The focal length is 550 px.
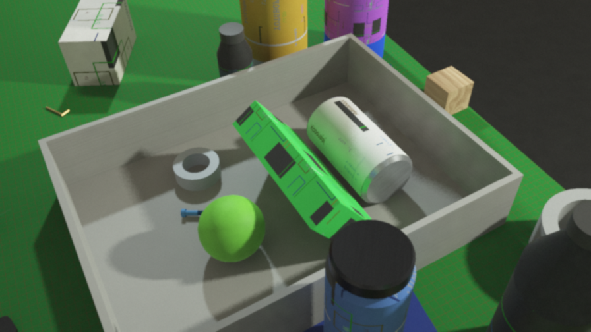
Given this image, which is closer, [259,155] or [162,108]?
[259,155]

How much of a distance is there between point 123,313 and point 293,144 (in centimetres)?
22.9

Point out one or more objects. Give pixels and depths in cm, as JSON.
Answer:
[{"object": "box", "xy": [298, 172], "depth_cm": 52.0}, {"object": "block", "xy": [449, 89], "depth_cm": 68.0}, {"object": "can", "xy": [359, 149], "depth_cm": 57.6}]

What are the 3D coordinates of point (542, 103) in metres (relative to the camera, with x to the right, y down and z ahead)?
(0.956, -0.244, 2.118)

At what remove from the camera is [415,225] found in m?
0.49

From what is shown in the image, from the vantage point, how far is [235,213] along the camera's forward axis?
51.5 centimetres

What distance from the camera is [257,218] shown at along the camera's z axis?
526mm

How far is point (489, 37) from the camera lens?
8.040 feet

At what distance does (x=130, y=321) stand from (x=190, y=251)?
0.09 m

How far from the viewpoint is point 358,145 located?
0.58 m

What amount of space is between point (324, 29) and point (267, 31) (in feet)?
0.38

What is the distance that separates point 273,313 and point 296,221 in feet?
0.50

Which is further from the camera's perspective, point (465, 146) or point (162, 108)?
point (162, 108)

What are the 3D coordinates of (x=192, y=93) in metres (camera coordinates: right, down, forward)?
(-0.120, -0.085, 0.639)

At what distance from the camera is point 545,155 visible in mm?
1917

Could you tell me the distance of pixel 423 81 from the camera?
763 millimetres

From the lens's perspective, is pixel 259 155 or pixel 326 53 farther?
pixel 326 53

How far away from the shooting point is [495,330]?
446 mm
